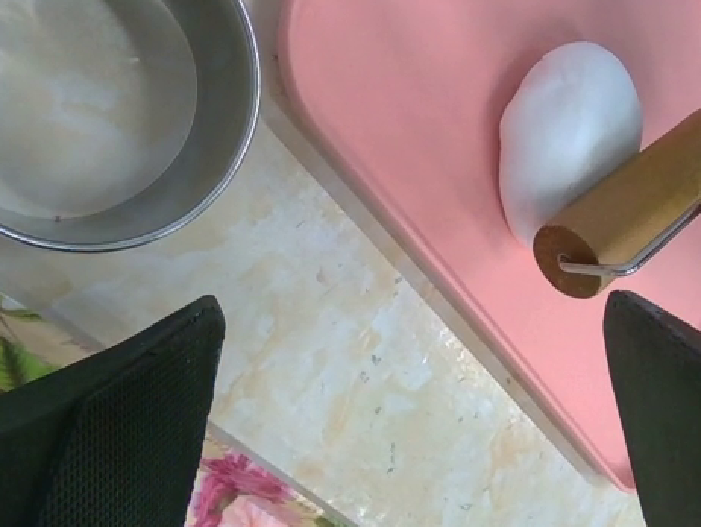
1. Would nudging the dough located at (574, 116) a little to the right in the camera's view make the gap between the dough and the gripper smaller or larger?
larger
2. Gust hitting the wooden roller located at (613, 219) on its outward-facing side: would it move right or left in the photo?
left
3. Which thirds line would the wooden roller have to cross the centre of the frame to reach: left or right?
left
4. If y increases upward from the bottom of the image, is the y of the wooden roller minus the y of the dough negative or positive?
negative
